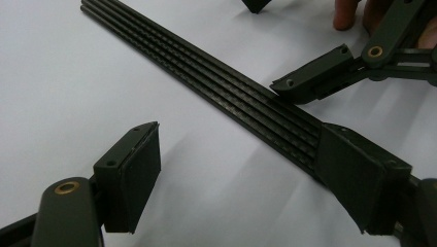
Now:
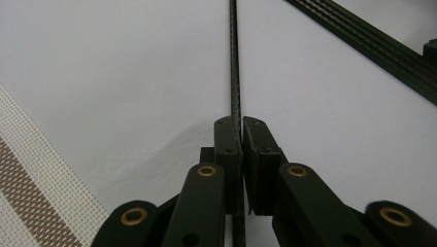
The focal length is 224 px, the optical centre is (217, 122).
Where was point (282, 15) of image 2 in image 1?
[135, 63]
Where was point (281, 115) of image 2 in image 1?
hidden
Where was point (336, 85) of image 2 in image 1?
[181, 140]
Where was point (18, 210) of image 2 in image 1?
out of view
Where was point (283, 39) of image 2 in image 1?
[130, 91]
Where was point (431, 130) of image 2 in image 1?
[282, 181]
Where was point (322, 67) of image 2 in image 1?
[168, 119]
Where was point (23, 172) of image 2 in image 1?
out of view
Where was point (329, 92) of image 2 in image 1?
[171, 148]
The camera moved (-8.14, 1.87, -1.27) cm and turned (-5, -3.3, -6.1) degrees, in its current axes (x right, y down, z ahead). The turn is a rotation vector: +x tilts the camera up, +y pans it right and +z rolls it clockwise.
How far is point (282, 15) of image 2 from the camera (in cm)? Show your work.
In image 1: (135, 63)
Lens distortion: small
Corrected for the turn = (135, 63) rotated by (5, 3.3, 6.1) degrees = (155, 35)
Shift in x = 155 − 282 = -127 px
Pixels from centre = 155 − 217 = -62 px
Depth = (focal length × move right − pixels from centre × move ahead) / shift = (224 × (-8.14) − (-62) × (-1.27)) / (-127) = (-1823.36 − 78.74) / (-127) = -1902.1 / (-127) = 15.0 cm
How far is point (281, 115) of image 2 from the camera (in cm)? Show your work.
In image 1: hidden, so can't triangulate
Depth by eye ≈ 12.0 cm
